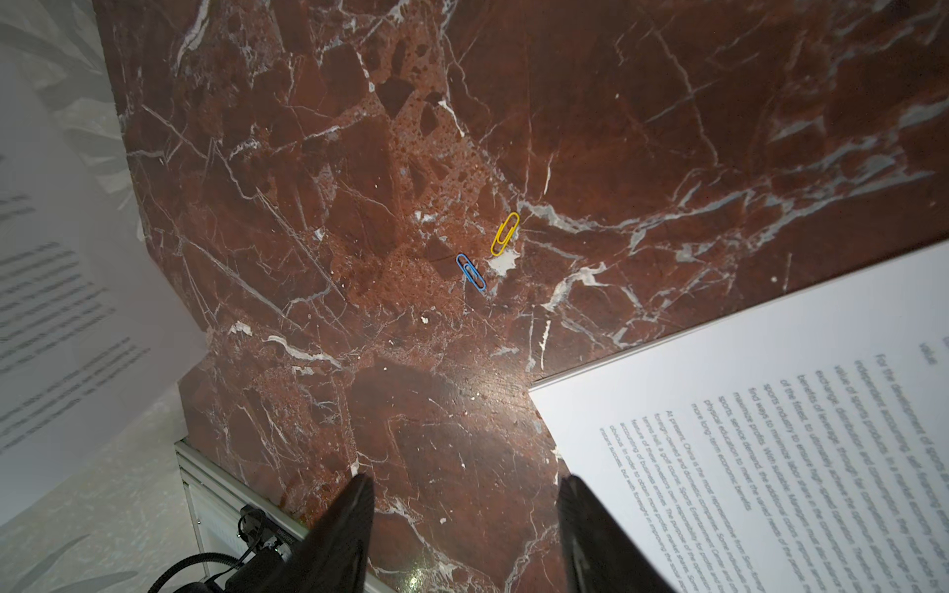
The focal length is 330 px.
Along the hand's up/down axis, how far is the yellow paperclip at (512, 215) from the gripper's pointing line in centimetres? -> To bring the jaws onto the yellow paperclip at (512, 215) vertically in the wrist view, the gripper should travel 3.9 cm up.
TCP to the blue paperclip at (462, 260), side/vertical/depth components in centimetres? -> For the tool tip to get to the blue paperclip at (462, 260), move it 0.3 cm to the left, 0.7 cm up and 15.3 cm forward.
Align with the yellow paperclip at (512, 215): left or right? -> With respect to the fingers, the yellow paperclip at (512, 215) is located on the right.
Still short of the yellow paperclip at (512, 215) after the jaws advance 6 cm straight ahead? -> yes
